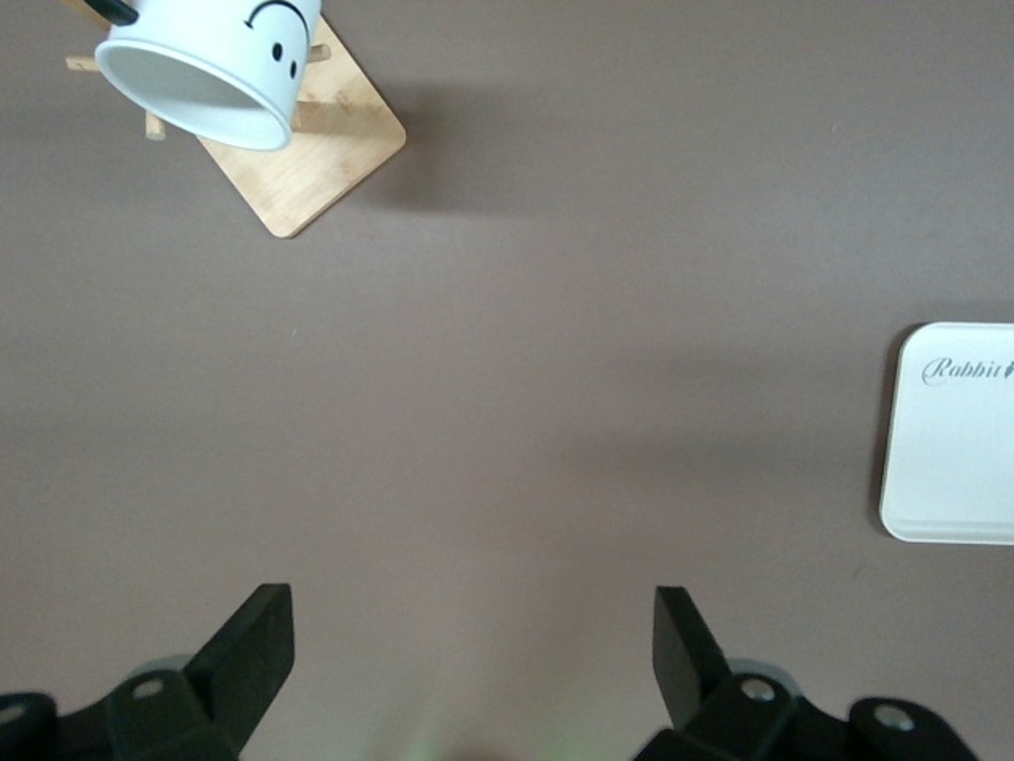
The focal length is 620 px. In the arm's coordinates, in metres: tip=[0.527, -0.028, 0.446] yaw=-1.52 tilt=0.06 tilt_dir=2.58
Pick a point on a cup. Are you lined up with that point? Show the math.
Cup: at (216, 67)
Where the gripper would land: (518, 386)
Offset right in the image ≈ -0.129 m
Offset up in the image ≈ 0.196 m
Image right, in the arm's axes = (cos(yaw), sin(yaw)) = (cos(-1.52), sin(-1.52)) = (0.051, -0.999)
Image up, in the arm's axes = (-sin(yaw), cos(yaw)) = (0.999, 0.051)
Move = offset right × image right + offset up × image up = -0.129 × (0.051, -0.999) + 0.196 × (0.999, 0.051) = (0.189, 0.139) m
New position = tip + move = (0.527, -0.028) + (0.189, 0.139) = (0.716, 0.111) m
Distance to move = √(0.189² + 0.139²) = 0.235 m
Lined up (within 0.02 m)? 0.235 ≥ 0.02, so no
